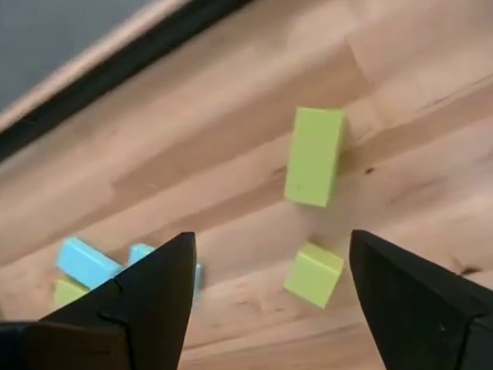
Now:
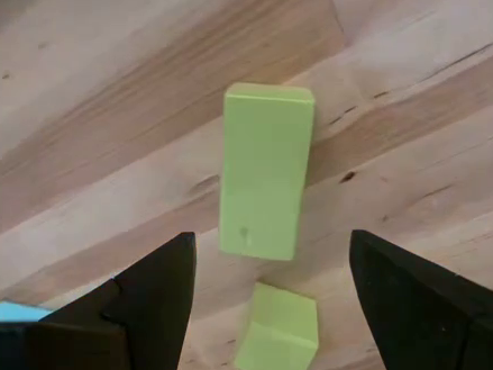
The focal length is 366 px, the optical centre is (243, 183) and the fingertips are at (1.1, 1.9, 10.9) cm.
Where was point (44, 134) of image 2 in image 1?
[194, 135]
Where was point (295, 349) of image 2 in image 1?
[325, 273]
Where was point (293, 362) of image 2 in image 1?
[323, 284]
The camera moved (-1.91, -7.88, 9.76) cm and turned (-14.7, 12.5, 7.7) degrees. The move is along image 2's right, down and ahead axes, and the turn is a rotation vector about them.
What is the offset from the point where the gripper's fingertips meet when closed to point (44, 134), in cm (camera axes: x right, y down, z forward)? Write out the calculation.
Match in image 1: (194, 135)
Lens distortion: small
With the camera's turn undone = (194, 135) rotated by (14.7, -12.5, -7.7) degrees = (88, 42)
Shift in y = 42 - 134 = -92 px
Pixels from centre = 42 - 183 = -141 px
Depth = (focal length * move down - pixels from centre * move ahead) / shift = (366 * (-7.88) - (-141) * 9.76) / (-92) = (-2884.08 - (-1376.16)) / (-92) = -1507.92 / (-92) = 16.4 cm
Right of the camera = (x - centre x) * depth / focal length = (44 - 243) * 16.4 / 366 = -8.9 cm
Down from the camera = (y - centre y) * depth / focal length = (134 - 183) * 16.4 / 366 = -2.2 cm
Offset = (right, down, depth) - fingertips = (-8.9, -2.2, 16.4) - (1.1, 1.9, 10.9) = (-10.0, -4.1, 5.5) cm
Between the fingers? no
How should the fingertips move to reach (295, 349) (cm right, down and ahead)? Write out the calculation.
Match in image 1: (325, 273)
Lens distortion: small
With the camera's turn undone = (325, 273) rotated by (14.7, -12.5, -7.7) degrees = (247, 170)
Shift in y = 170 - 349 = -179 px
Pixels from centre = 170 - 183 = -13 px
Depth = (focal length * move down - pixels from centre * move ahead) / shift = (366 * (-7.88) - (-13) * 9.76) / (-179) = (-2884.08 - (-126.88)) / (-179) = -2757.2 / (-179) = 15.4 cm
Right of the camera = (x - centre x) * depth / focal length = (295 - 243) * 15.4 / 366 = 2.2 cm
Down from the camera = (y - centre y) * depth / focal length = (349 - 183) * 15.4 / 366 = 7.0 cm
Offset = (right, down, depth) - fingertips = (2.2, 7.0, 15.4) - (1.1, 1.9, 10.9) = (1.1, 5.1, 4.5) cm
Between the fingers? no
